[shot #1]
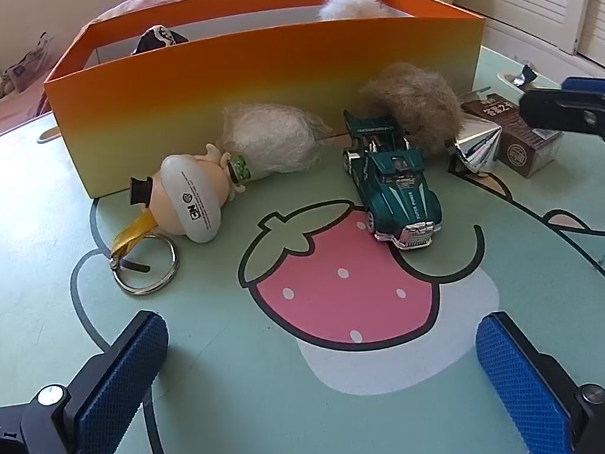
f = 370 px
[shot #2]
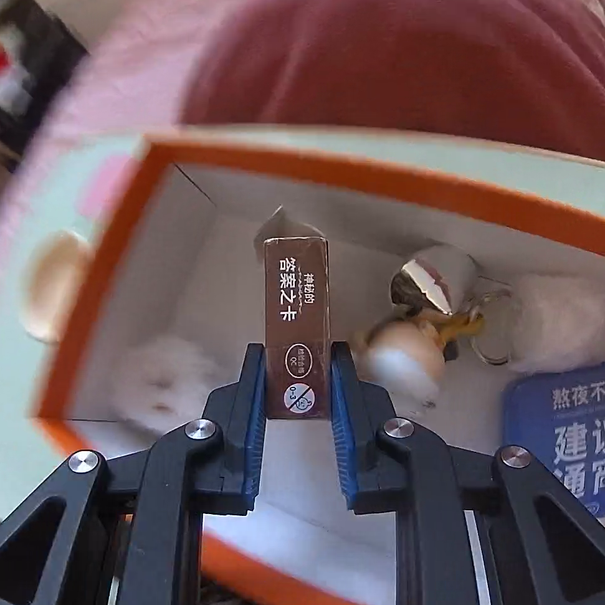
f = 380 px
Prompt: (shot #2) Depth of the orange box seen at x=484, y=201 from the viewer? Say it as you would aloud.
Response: ten centimetres

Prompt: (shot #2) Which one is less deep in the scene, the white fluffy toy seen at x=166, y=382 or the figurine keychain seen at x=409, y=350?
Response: the figurine keychain

